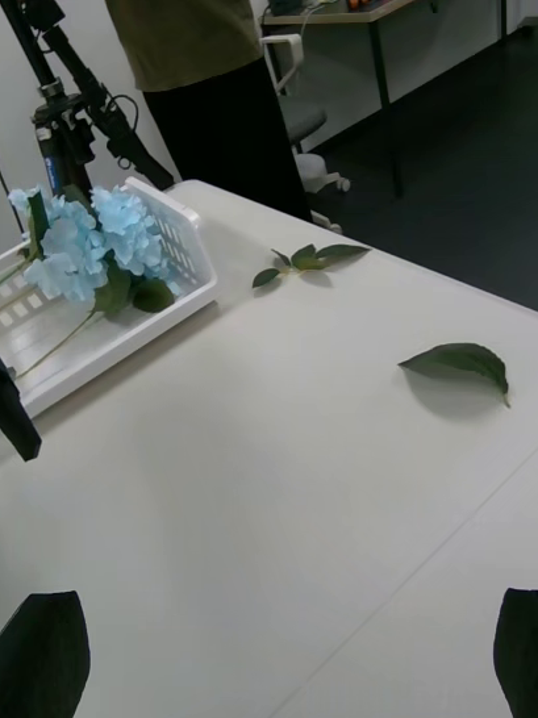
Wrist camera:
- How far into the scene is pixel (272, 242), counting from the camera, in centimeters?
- It's about 77.7 centimeters away.
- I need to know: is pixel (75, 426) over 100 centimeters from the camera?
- No.
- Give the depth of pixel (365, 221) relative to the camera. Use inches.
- 84.9 inches.
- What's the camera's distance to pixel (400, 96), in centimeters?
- Estimated at 293.8 centimeters.
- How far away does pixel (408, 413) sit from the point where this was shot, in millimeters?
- 477 millimeters.
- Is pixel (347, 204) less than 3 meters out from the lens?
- Yes.
